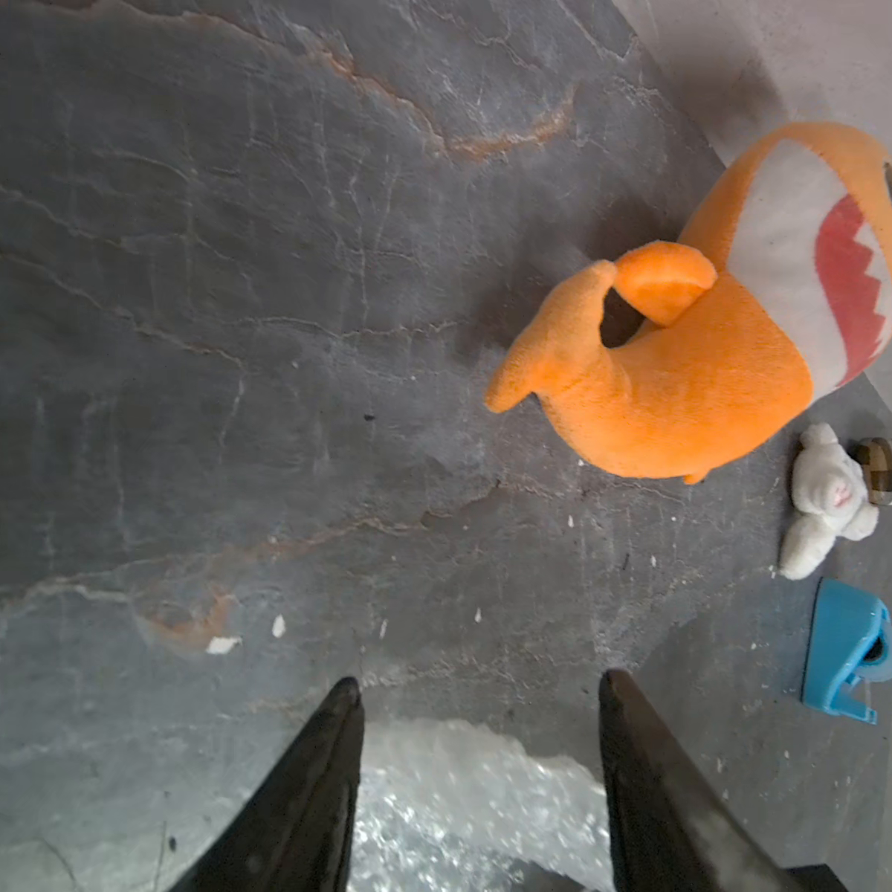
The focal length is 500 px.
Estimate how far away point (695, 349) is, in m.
0.185
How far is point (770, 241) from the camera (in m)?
0.190
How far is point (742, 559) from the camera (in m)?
0.326
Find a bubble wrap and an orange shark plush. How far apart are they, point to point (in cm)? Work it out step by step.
Bubble wrap: at (467, 789), depth ~ 17.9 cm
Orange shark plush: at (712, 339), depth ~ 18.7 cm
Difference across the image ~ 17.8 cm
Depth difference = 18.7 - 17.9 = 0.8 cm
Straight-line distance = sqrt(difference across the image**2 + depth difference**2) = sqrt(17.8**2 + 0.8**2) = 17.8 cm
